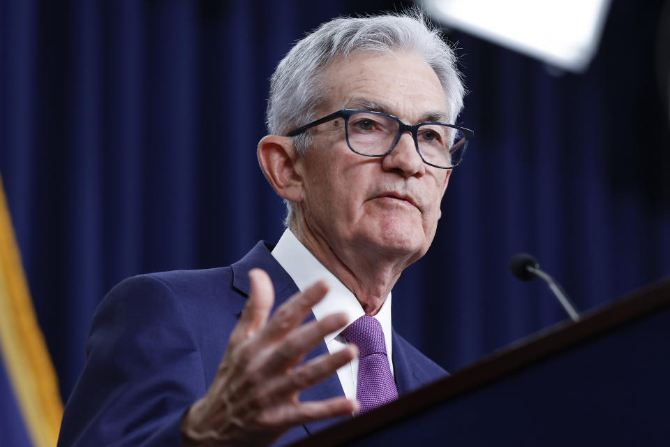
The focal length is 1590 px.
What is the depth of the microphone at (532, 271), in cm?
406.6
